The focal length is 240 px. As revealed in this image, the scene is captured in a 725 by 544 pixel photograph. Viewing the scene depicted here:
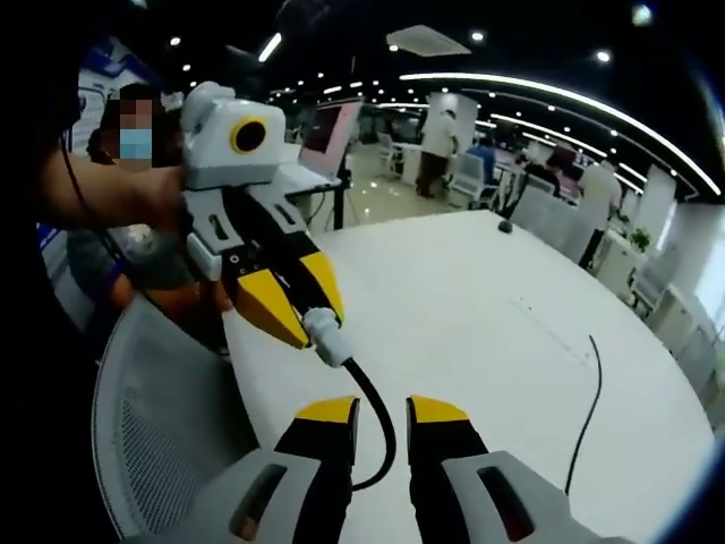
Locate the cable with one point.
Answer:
(370, 388)

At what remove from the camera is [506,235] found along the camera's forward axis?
86.2 centimetres

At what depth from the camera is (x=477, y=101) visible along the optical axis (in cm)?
404.4

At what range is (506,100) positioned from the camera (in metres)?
3.631

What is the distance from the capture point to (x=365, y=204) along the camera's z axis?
2968 millimetres

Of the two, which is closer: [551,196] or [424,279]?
[424,279]

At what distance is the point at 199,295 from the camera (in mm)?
373

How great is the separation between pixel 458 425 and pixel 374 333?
324 millimetres

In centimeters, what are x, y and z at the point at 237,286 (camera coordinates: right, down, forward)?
(-7.4, 0.2, 11.5)

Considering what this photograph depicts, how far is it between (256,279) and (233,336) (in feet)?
0.969

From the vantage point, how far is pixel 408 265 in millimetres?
572

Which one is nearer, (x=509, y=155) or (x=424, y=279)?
(x=424, y=279)

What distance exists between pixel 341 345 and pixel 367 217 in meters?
2.657

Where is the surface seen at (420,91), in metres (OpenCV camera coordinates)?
(1.143, -4.594, 4.344)

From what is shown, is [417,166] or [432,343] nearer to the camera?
[432,343]

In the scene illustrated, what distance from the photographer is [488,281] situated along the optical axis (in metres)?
0.562

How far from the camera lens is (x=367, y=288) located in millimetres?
487

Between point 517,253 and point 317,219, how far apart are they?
5.756 feet
